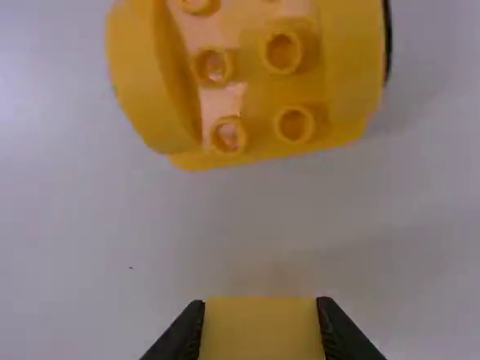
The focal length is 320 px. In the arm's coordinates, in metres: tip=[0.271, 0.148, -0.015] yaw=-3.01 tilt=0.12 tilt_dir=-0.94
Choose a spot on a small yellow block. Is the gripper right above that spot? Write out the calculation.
Small yellow block: pixel (261, 339)
Spot straight below the gripper: (264, 317)
Offset right in the image ≈ 0.001 m
Offset up in the image ≈ 0.005 m (measured in the arm's xy plane; from this camera angle, the point appears below the landing spot)
Image right, in the arm's axes = (cos(yaw), sin(yaw)) = (cos(-3.01), sin(-3.01)) = (-0.991, -0.131)
Image up, in the arm's axes = (-sin(yaw), cos(yaw)) = (0.131, -0.991)
Move = offset right × image right + offset up × image up = 0.001 × (-0.991, -0.131) + 0.005 × (0.131, -0.991) = (0.000, -0.005) m
Goal = tip + move = (0.271, 0.148) + (0.000, -0.005) = (0.271, 0.143) m
Length of the move = √(0.000² + (-0.005)²) = 0.005 m
Lined up (within 0.02 m)? 0.005 < 0.02, so yes
